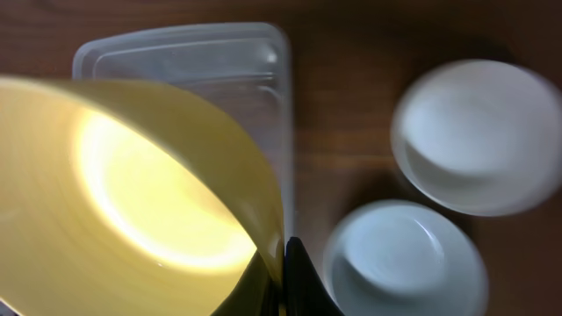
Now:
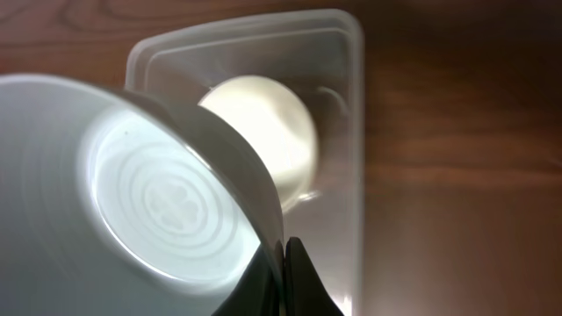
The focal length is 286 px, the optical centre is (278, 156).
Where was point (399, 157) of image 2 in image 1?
[324, 148]
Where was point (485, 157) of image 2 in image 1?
[388, 146]
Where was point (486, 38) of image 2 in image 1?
[388, 49]
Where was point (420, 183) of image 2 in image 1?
[340, 169]
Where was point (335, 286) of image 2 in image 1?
hidden
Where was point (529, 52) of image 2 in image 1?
[419, 62]
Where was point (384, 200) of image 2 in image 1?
[312, 185]
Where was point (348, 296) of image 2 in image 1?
hidden
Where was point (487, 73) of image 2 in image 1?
[390, 77]
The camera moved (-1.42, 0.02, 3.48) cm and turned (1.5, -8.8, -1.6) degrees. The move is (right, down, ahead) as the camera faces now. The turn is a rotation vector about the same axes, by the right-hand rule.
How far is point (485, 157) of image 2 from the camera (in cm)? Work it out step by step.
Match in image 1: (388, 146)
Lens distortion: small
Corrected for the turn = (388, 146) rotated by (-1.5, 8.8, 1.6) degrees = (442, 157)
Disparity in x = 442 - 485 = -43 px
Pixels from centre = 442 - 278 = 164 px
Depth = (focal length * move right - pixels from centre * move ahead) / disparity = (286 * (-1.42) - 164 * 3.48) / (-43) = (-406.12 - 570.72) / (-43) = -976.84 / (-43) = 22.7 cm
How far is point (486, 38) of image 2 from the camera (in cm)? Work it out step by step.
Match in image 1: (388, 49)
Lens distortion: small
Corrected for the turn = (388, 49) rotated by (-1.5, 8.8, 1.6) degrees = (444, 54)
Disparity in x = 444 - 486 = -42 px
Pixels from centre = 444 - 278 = 166 px
Depth = (focal length * move right - pixels from centre * move ahead) / disparity = (286 * (-1.42) - 166 * 3.48) / (-42) = (-406.12 - 577.68) / (-42) = -983.8 / (-42) = 23.4 cm
